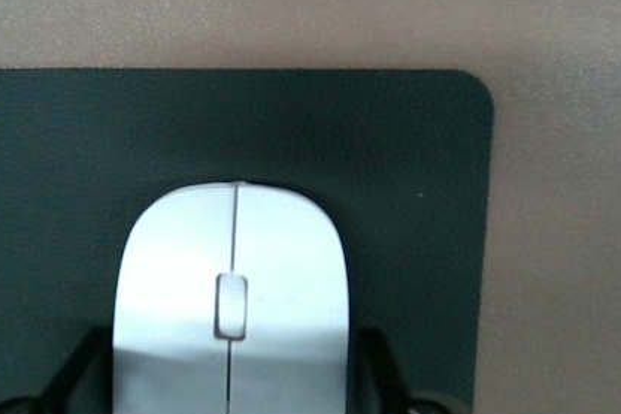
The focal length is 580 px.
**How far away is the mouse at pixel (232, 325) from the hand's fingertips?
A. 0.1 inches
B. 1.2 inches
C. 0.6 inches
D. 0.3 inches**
B

